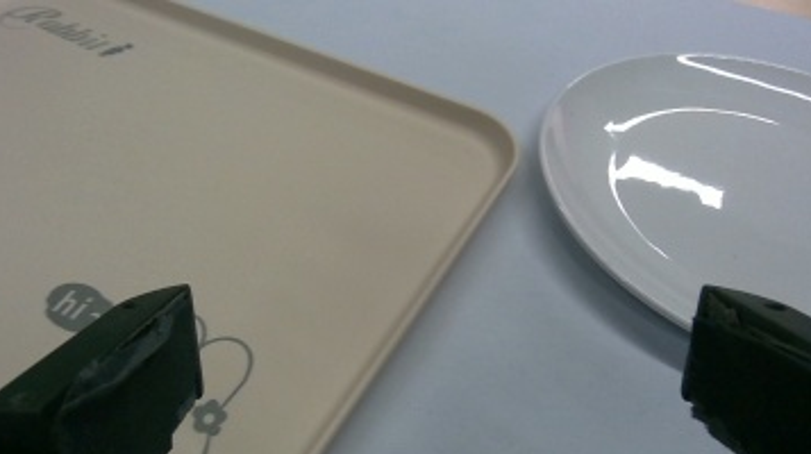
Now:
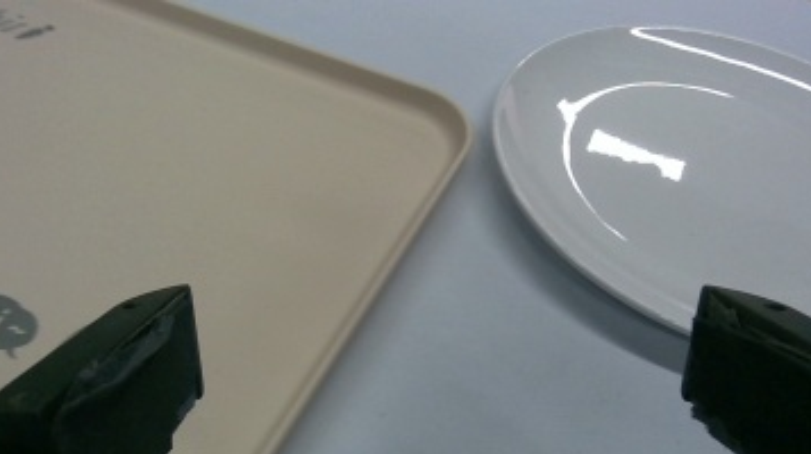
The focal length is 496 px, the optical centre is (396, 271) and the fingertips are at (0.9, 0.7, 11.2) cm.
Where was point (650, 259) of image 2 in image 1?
[691, 278]
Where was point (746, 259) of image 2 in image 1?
[787, 282]
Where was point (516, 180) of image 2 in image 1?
[562, 198]
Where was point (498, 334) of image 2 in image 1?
[541, 343]
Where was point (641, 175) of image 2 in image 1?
[682, 199]
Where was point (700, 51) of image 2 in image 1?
[745, 78]
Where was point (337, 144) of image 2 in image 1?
[388, 158]
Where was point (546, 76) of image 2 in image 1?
[593, 99]
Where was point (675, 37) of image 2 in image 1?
[721, 65]
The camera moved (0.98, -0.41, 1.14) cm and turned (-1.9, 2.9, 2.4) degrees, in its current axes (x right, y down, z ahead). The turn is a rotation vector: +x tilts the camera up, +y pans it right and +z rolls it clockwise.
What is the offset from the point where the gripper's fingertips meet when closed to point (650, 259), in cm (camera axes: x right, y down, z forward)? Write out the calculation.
In image 1: (691, 278)
Lens distortion: small, but the shift is too small to rely on once the turn is undone
Estimated depth ~ 19.8 cm
Right of the camera = (x - centre x) * depth / focal length = (650 - 396) * 19.8 / 496 = 10.1 cm
Down from the camera = (y - centre y) * depth / focal length = (259 - 271) * 19.8 / 496 = -0.5 cm
Offset = (right, down, depth) - fingertips = (10.1, -0.5, 19.8) - (0.9, 0.7, 11.2) = (9.2, -1.2, 8.6) cm
Between the fingers? no
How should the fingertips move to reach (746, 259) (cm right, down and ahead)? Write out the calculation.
In image 1: (787, 282)
Lens distortion: small
With the camera's turn undone = (787, 282) rotated by (1.9, -2.9, -2.4) degrees = (748, 250)
Shift in y = 250 - 259 = -9 px, too small to triangulate
Estimated depth ~ 20.0 cm
Right of the camera ~ 14.3 cm
Down from the camera ~ -0.5 cm
Offset = (right, down, depth) - fingertips = (14.3, -0.5, 20.0) - (0.9, 0.7, 11.2) = (13.4, -1.2, 8.8) cm
Between the fingers? no
